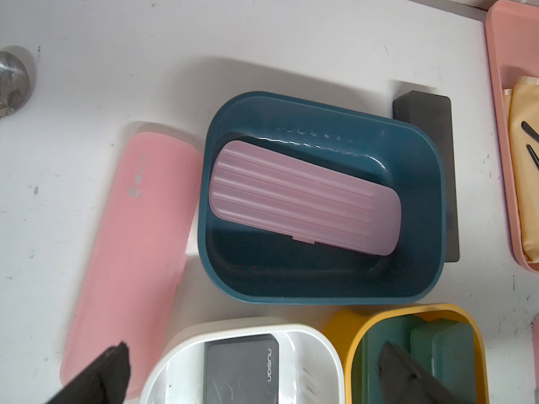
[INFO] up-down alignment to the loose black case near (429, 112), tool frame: 1.2 in up
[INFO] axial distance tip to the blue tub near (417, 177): 8.5 in
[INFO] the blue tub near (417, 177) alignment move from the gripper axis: 7.0 in to the right; 0.9 in down
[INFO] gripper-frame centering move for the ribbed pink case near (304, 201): 2.0 in to the right; 1.3 in down
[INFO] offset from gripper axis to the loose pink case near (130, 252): 4.3 in to the left; 2.2 in down
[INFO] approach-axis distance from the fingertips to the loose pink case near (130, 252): 5.3 in
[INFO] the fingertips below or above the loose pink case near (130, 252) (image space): below
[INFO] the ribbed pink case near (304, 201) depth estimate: 10.6 in
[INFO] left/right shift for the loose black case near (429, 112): 8.6 in to the right
